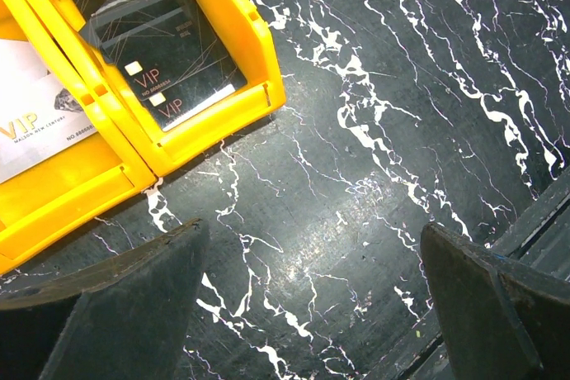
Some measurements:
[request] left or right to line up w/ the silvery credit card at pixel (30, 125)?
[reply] The silvery credit card at pixel (30, 125)? left.
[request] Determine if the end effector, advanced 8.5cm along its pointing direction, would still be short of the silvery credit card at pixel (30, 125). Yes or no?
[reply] yes
